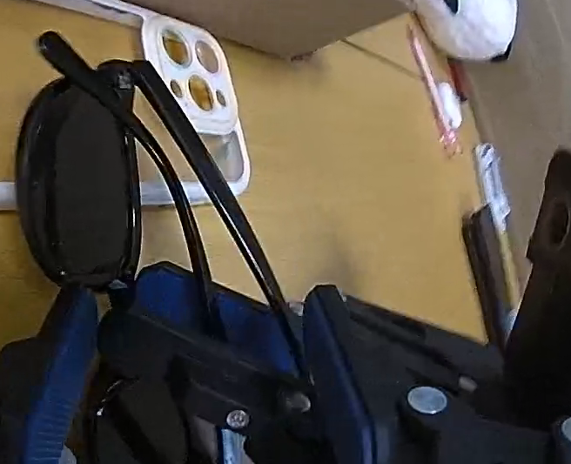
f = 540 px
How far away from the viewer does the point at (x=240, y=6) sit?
19.3 centimeters.

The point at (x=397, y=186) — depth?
37.5 centimeters.

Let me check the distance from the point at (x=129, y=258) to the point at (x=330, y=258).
14.6 centimeters.

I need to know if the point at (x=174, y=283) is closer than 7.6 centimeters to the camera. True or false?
False.

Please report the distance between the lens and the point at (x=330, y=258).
26.7 centimeters.

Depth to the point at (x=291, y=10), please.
20.6 centimeters.

